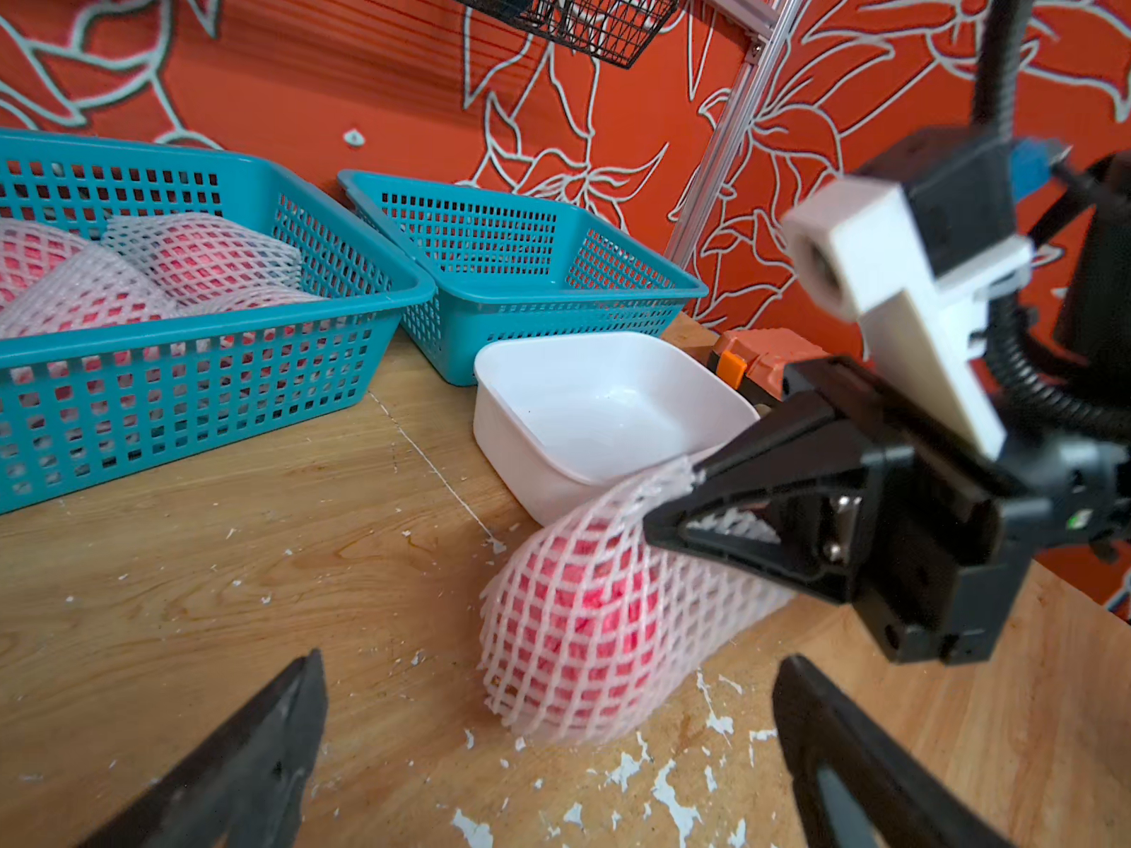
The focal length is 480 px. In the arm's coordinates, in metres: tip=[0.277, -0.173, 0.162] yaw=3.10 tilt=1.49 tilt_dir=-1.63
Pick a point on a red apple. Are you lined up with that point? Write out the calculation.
Red apple: pixel (601, 595)
Spot straight below the gripper: below the image
Error right in the image ≈ 0.032 m
Error up in the image ≈ 0.059 m
Image right, in the arm's axes = (cos(yaw), sin(yaw)) = (cos(3.10), sin(3.10)) = (-0.999, 0.042)
Image up, in the arm's axes = (-sin(yaw), cos(yaw)) = (-0.042, -0.999)
Move = error right × image right + error up × image up = 0.032 × (-0.999, 0.042) + 0.059 × (-0.042, -0.999) = (-0.034, -0.058) m
Target = tip + move = (0.277, -0.173) + (-0.034, -0.058) = (0.243, -0.231) m
Distance to move = √((-0.034)² + (-0.058)²) = 0.067 m
Lined up (within 0.02 m)? 0.067 ≥ 0.02, so no
